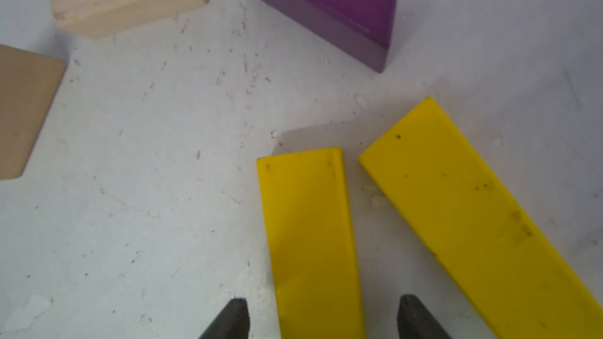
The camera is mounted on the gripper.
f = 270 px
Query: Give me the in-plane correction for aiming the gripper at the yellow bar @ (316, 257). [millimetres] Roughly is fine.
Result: left: 2, then up: 17
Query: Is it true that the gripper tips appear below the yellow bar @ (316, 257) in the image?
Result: yes
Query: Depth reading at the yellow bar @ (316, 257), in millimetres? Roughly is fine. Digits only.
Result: 95
